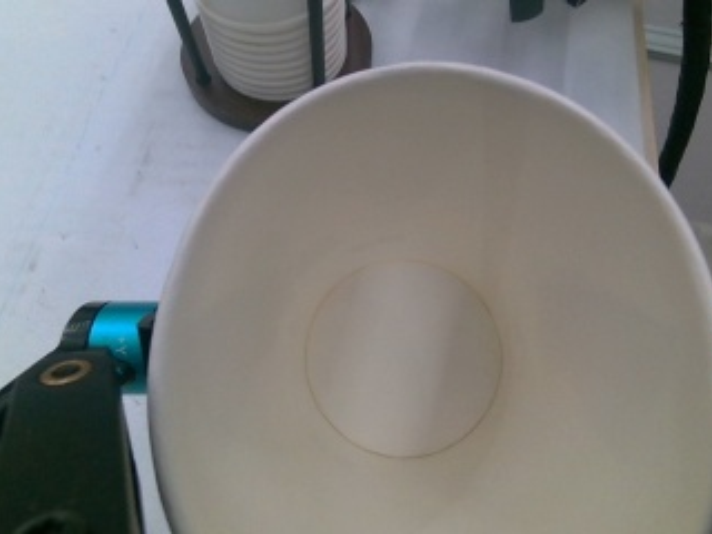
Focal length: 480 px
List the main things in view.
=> White cup, stack of white cups in a dark holder, black and teal gripper parts, white table, black cable
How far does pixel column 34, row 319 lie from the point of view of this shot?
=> The camera is 22.1 cm from pixel column 34, row 319.
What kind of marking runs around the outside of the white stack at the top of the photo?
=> Stacked horizontal ridges
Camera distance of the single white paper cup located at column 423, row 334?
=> I'd estimate 11.6 cm.
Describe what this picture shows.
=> A close view looks down into an empty white cup beside a black and teal gripper part, with a stack of white cups in a dark round-based holder on a white table behind it.
